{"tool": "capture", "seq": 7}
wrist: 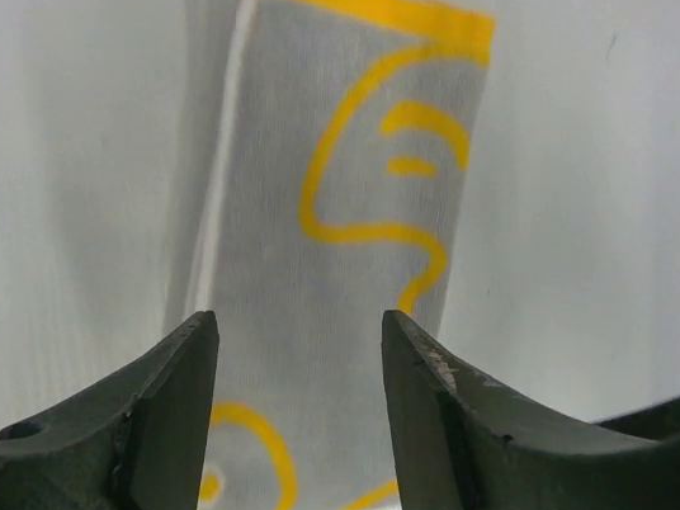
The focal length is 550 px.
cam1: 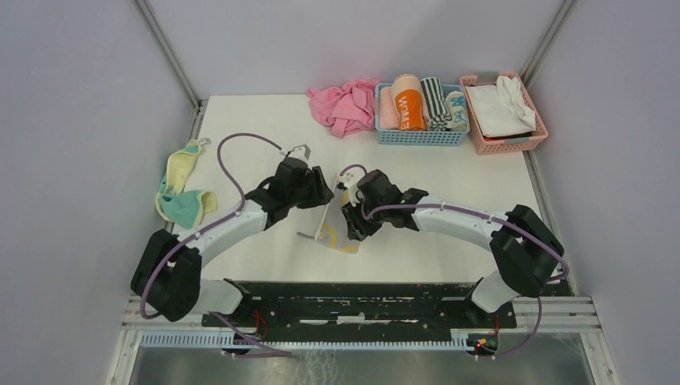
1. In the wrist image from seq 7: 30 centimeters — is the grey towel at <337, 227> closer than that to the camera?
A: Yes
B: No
A
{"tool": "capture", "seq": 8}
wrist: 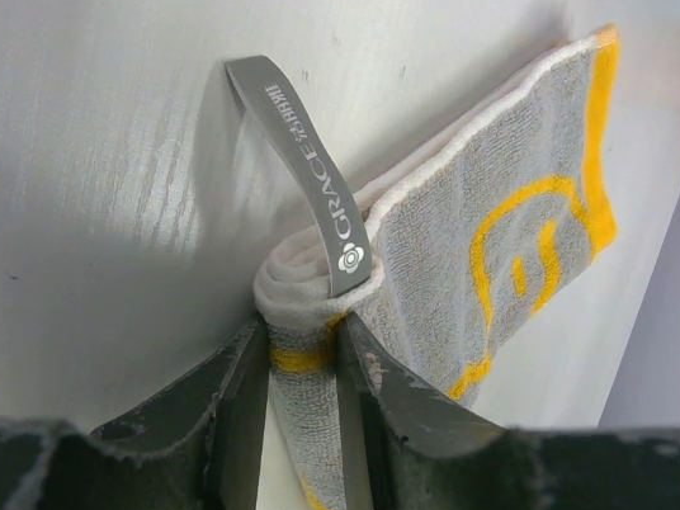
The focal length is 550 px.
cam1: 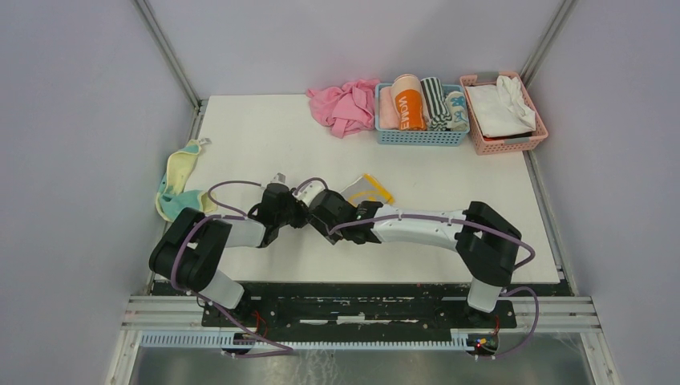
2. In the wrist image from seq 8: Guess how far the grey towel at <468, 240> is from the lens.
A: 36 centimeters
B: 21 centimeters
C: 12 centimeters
B
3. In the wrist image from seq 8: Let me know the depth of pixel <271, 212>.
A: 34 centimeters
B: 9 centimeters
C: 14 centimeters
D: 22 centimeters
C
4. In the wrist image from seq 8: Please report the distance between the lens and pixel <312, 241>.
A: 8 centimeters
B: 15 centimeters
B
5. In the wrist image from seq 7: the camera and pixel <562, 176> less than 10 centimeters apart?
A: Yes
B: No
B
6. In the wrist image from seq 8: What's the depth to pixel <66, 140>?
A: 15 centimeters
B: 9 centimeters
B
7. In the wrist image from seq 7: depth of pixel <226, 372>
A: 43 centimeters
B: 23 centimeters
B
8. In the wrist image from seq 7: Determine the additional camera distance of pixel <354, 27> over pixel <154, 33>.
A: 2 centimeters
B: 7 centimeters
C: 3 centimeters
C
